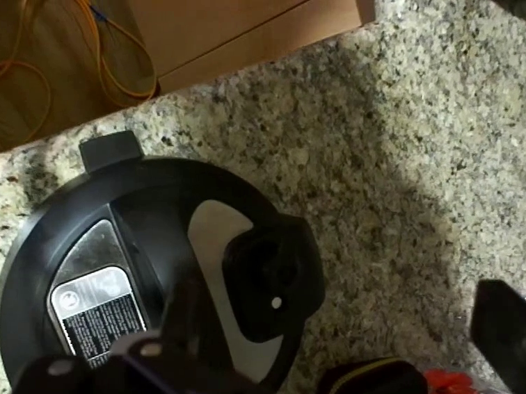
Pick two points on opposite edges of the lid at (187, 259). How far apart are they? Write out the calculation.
Real span: about 21.1 cm
Endpoints: (7, 257), (321, 262)
Apparent span = sqrt((321 - 7)^2 + (262 - 257)^2) = 314 px
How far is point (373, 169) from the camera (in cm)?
45.6
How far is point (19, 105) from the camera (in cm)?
101.2
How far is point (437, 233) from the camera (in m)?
0.50
